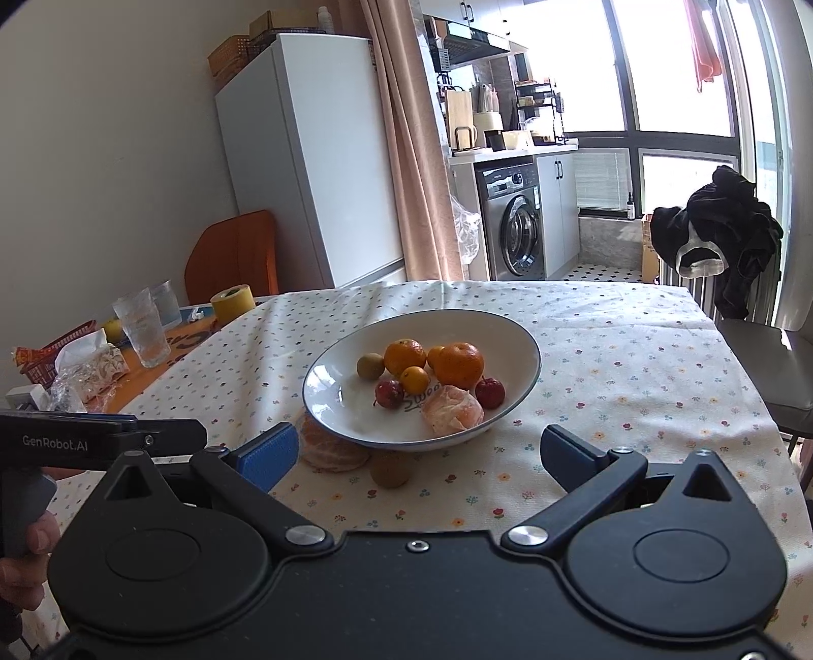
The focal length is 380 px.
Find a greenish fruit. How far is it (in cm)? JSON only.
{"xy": [370, 367], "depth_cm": 36.4}
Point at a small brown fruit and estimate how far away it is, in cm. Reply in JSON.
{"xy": [390, 470], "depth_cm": 24.7}
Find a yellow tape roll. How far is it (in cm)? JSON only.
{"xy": [232, 303], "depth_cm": 61.9}
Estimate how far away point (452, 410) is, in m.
0.260
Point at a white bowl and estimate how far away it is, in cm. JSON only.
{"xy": [513, 335], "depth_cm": 34.7}
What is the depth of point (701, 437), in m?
0.219
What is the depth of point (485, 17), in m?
1.643
